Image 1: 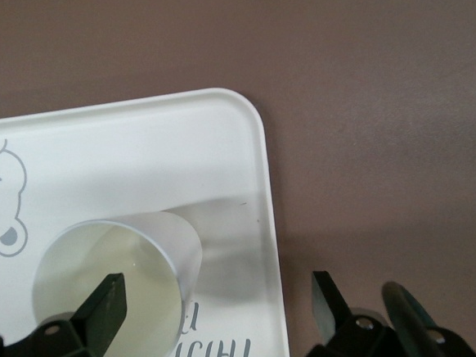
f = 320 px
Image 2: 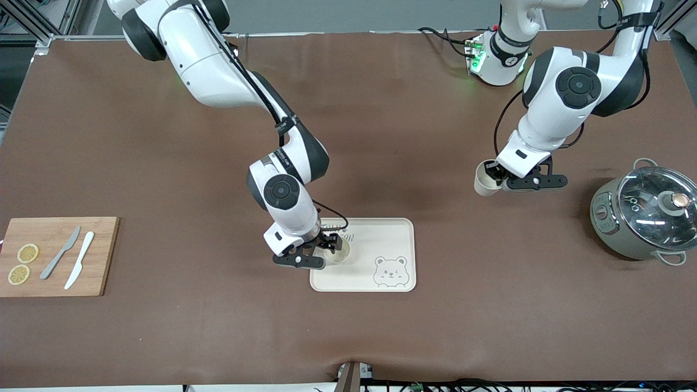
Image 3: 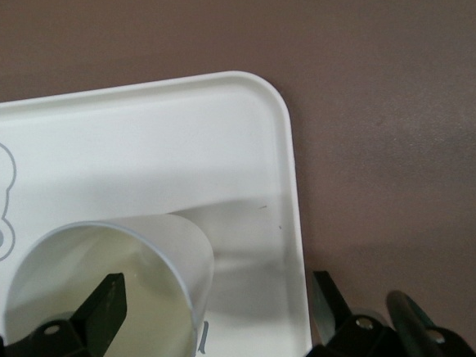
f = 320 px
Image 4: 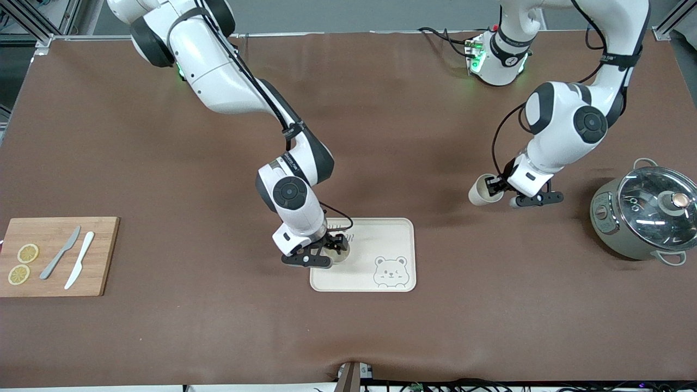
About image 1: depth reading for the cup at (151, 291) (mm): 216
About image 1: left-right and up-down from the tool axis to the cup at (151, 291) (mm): left 49 / down 35
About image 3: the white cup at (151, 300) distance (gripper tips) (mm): 55
